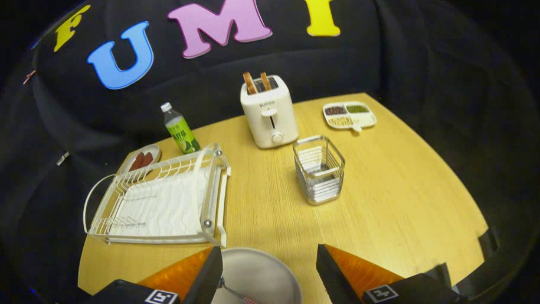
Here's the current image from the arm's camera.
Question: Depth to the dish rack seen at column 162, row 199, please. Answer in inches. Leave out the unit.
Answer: 17.5

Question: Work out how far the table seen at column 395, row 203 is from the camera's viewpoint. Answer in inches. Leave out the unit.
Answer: 11.7

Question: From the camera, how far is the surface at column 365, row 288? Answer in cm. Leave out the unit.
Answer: 6.3

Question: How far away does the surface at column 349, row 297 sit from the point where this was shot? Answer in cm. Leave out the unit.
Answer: 6.1

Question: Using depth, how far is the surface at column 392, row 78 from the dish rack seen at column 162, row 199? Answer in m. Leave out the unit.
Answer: 1.110

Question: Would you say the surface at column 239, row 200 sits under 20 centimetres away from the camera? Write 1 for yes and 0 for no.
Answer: 0

